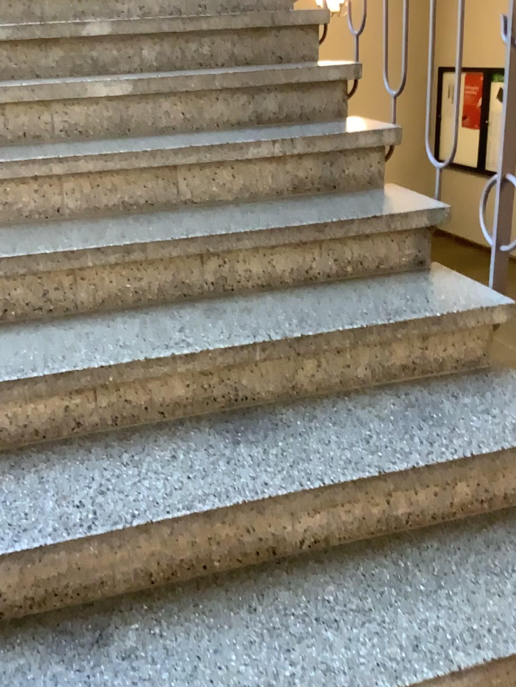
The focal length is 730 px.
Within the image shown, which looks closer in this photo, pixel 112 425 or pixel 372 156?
pixel 112 425

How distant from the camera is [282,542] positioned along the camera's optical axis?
1.38m

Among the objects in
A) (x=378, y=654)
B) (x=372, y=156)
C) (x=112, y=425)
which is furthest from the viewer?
(x=372, y=156)

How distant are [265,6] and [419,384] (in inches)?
59.3

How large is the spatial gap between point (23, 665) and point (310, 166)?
1.42 meters

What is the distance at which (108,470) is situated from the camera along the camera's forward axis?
4.57ft

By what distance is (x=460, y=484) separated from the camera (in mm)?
1458

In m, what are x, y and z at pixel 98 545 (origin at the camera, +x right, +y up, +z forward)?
(-0.27, -0.34, 1.26)

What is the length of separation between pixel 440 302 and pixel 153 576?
34.0 inches

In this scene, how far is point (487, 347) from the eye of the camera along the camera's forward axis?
5.66 feet

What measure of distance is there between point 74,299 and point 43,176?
386 mm

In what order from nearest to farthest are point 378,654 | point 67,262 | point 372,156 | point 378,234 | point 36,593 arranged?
point 378,654
point 36,593
point 67,262
point 378,234
point 372,156

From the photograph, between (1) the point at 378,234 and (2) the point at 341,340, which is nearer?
(2) the point at 341,340

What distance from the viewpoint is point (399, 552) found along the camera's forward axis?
4.61 feet

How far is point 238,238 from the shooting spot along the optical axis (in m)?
1.76

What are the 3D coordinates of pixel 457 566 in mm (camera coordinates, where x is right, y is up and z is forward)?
(362, -404, 1358)

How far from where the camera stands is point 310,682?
1.13 m

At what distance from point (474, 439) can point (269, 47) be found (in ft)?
5.22

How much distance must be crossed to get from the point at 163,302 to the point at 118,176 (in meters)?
0.41

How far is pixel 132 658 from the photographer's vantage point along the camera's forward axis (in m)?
1.19

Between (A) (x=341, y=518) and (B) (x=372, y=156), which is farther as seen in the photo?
(B) (x=372, y=156)

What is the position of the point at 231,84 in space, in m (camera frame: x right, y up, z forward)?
(-0.08, 0.80, 2.22)

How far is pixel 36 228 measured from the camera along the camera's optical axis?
6.09 feet
